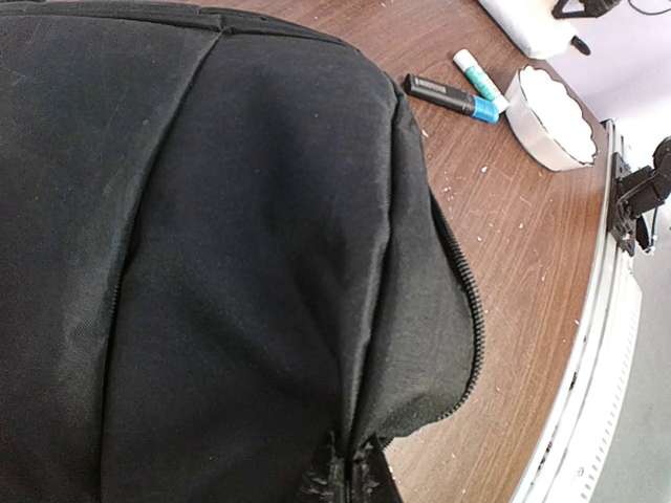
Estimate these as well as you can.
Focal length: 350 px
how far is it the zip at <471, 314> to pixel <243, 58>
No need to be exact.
Measured point to point, the zip at <471, 314> and pixel <243, 58> are 16 cm apart.
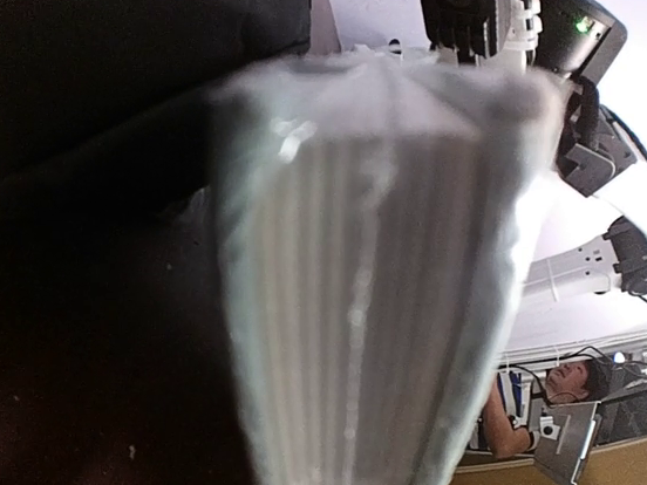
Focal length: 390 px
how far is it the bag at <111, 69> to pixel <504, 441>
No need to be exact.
Measured point to point, the bag at <111, 69> and pixel <504, 441> are 145 cm apart.
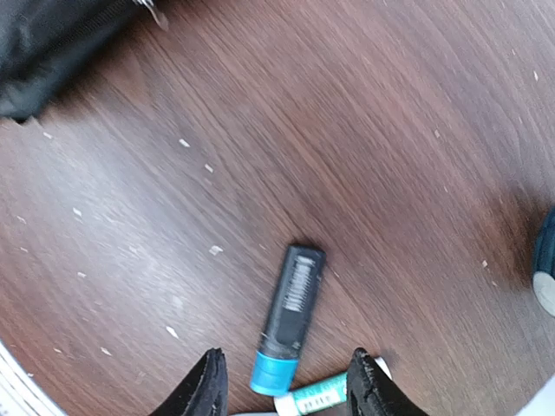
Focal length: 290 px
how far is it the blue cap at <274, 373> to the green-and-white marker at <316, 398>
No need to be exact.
Measured point to point, the blue cap at <274, 373> and the green-and-white marker at <316, 398> are 4 cm apart.
